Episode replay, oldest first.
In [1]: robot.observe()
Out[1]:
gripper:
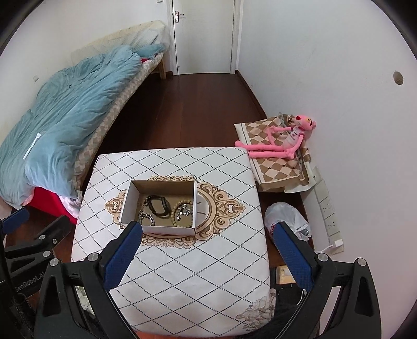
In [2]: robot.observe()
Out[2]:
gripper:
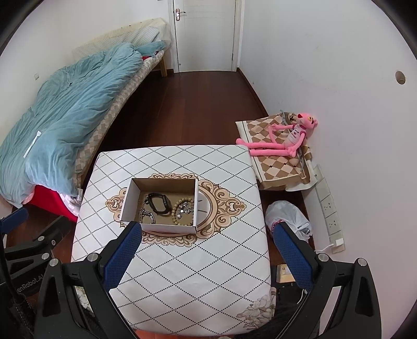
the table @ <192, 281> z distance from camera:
32.0 cm
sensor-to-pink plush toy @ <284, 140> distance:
82.6 cm
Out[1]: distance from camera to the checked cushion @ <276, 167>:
79.2 cm
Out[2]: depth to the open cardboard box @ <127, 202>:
36.7 cm
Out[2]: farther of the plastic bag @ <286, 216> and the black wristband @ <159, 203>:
the plastic bag
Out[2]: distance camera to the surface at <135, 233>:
9.9 cm
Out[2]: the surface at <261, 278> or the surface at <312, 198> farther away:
the surface at <312, 198>
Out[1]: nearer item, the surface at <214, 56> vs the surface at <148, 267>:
the surface at <148, 267>
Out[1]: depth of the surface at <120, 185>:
46.9 cm
